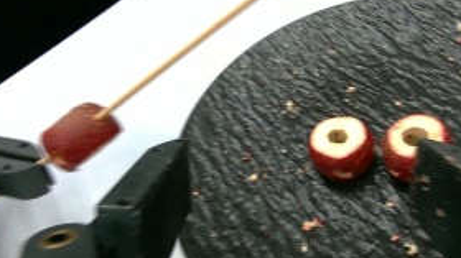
The physical width of the small red fruit at pixel column 341, row 155 comes out to 1 in.
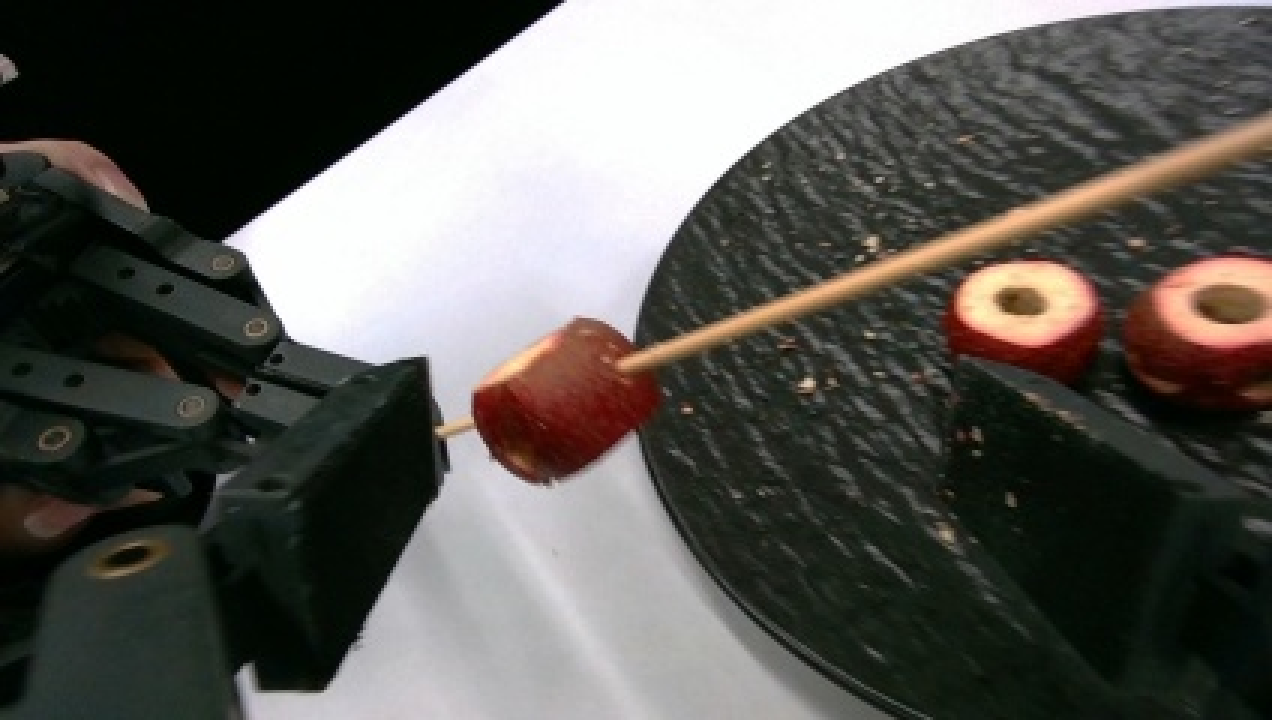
The physical width of the larger red fruit chunk at pixel column 559, row 406 comes out to 1 in.
